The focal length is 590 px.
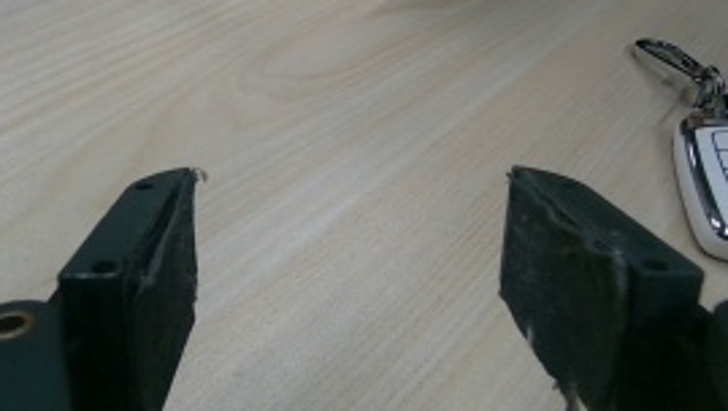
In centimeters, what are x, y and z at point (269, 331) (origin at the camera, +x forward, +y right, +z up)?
(16.5, -2.7, -3.5)

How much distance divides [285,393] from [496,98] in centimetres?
15.1

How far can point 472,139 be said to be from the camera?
0.230m

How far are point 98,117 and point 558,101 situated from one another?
0.606 feet

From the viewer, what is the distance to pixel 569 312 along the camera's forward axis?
87 mm

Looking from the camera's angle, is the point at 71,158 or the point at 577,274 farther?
the point at 71,158

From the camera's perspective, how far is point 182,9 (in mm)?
249

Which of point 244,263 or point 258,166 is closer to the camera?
point 244,263

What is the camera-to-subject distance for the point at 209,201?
188mm

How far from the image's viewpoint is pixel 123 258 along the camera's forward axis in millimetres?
70

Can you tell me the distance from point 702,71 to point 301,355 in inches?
8.35

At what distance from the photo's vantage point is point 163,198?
8.7 cm

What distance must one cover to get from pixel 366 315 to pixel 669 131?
161 millimetres

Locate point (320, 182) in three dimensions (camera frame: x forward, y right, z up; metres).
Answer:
(0.202, -0.015, 0.008)

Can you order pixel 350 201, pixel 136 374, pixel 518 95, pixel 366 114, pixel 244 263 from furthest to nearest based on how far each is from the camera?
pixel 518 95, pixel 366 114, pixel 350 201, pixel 244 263, pixel 136 374

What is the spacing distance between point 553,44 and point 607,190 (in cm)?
8.9

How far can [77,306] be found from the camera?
6.7cm

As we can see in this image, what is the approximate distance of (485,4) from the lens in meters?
0.294

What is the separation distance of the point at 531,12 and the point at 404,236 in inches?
6.41

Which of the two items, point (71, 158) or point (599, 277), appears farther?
point (71, 158)

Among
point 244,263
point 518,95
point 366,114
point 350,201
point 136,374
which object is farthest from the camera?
point 518,95

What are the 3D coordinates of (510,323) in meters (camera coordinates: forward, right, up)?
(0.182, 0.043, -0.035)

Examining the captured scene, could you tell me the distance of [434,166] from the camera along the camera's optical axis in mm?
217
